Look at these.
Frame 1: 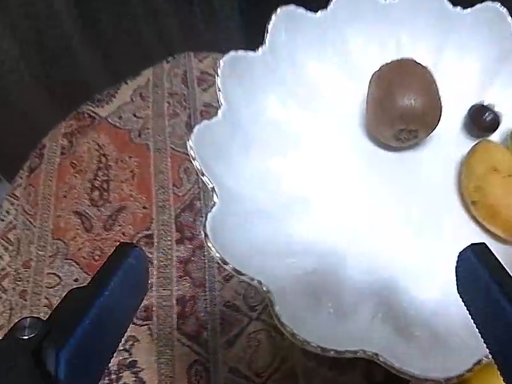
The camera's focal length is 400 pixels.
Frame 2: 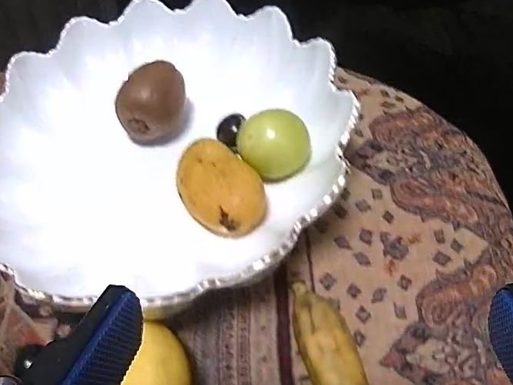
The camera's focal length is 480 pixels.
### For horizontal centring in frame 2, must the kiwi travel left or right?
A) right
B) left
A)

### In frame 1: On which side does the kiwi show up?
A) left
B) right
B)

